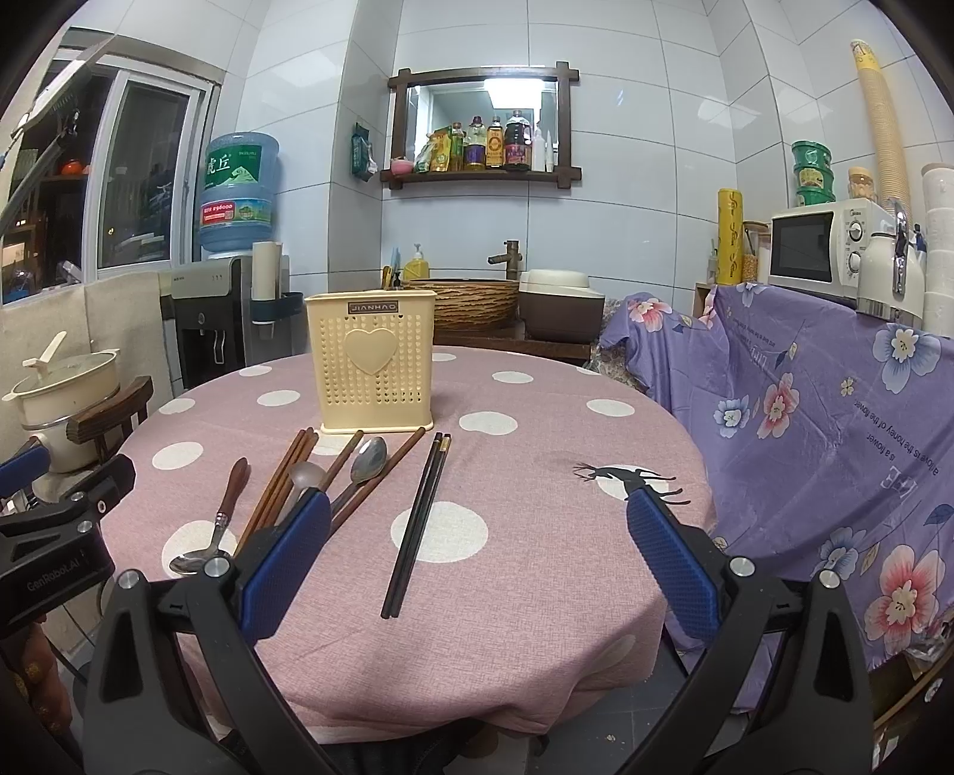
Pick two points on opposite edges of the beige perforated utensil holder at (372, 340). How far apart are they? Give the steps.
True span ≈ 13.0 cm
Opposite edges: (313, 363), (431, 359)
Span in pixels = √((431 - 313)² + (363 - 359)²) = 118 px
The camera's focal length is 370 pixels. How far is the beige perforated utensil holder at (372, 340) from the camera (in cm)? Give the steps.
Depth = focal length × true span / span in pixels = 370 × 13.0 / 118 = 40.8 cm
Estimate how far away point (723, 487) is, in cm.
71.5
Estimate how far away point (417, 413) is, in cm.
41.3
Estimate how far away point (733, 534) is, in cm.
60.6
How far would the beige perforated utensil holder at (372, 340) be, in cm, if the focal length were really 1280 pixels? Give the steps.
Depth = focal length × true span / span in pixels = 1280 × 13.0 / 118 = 141.0 cm
